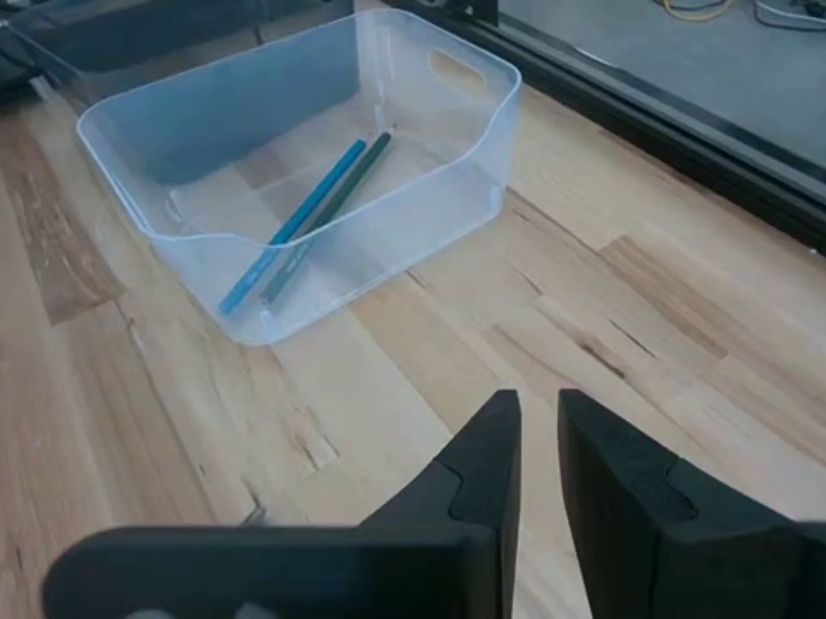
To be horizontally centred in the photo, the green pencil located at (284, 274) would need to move right.
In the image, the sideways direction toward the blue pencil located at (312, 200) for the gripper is left.
